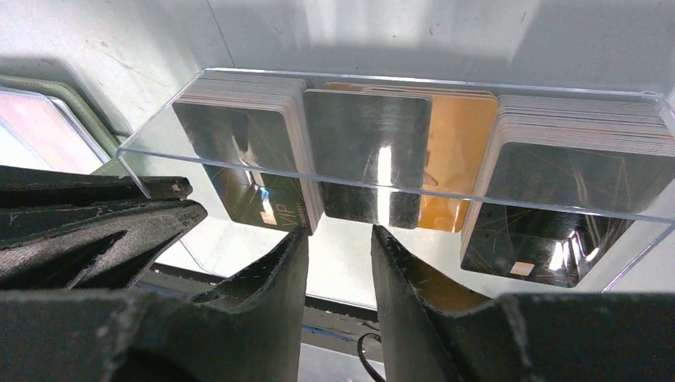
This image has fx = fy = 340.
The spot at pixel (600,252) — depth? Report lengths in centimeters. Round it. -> 14 centimeters.
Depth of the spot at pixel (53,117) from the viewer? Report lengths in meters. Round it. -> 0.21 meters.
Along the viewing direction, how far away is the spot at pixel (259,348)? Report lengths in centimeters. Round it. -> 6 centimeters.
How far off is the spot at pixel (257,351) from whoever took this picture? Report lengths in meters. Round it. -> 0.06 meters.
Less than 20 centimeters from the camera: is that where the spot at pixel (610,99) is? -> Yep.
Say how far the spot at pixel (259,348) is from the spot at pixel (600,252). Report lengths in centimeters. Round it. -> 15 centimeters.
